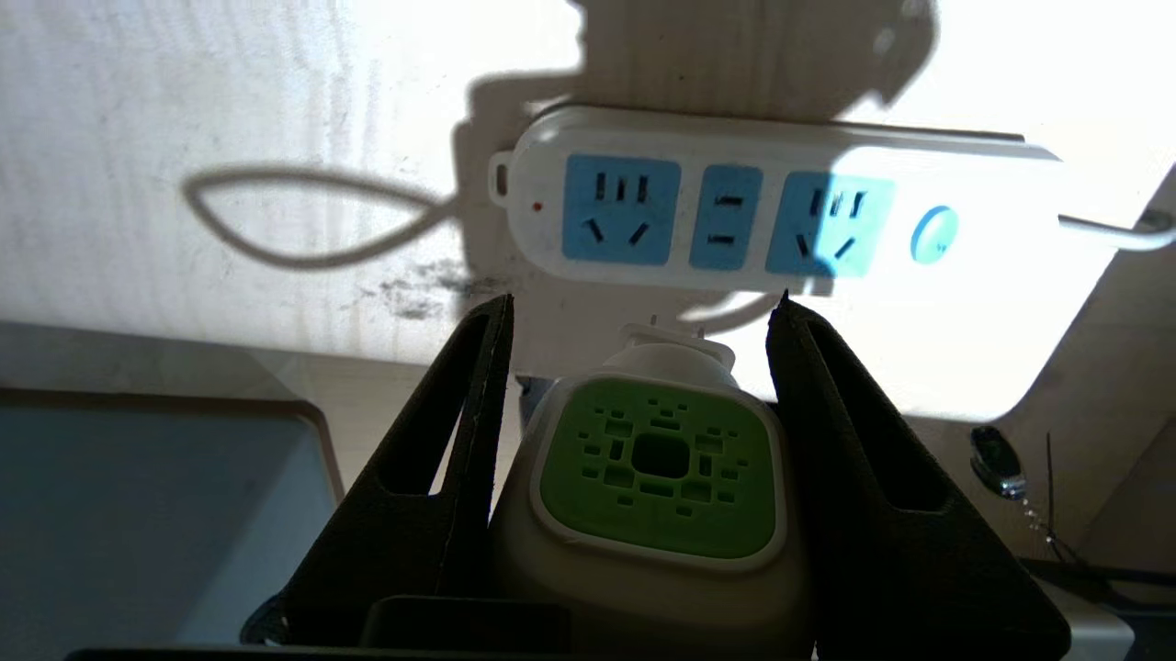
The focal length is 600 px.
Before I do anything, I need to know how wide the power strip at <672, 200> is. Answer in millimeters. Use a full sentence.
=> The real-world width of the power strip at <672, 200> is close to 53 mm.
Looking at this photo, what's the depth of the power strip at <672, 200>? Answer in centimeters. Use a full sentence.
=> The distance from the camera to the power strip at <672, 200> is 18.7 cm.
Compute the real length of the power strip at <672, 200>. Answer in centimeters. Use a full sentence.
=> The overall length of the power strip at <672, 200> works out to 18.9 cm.
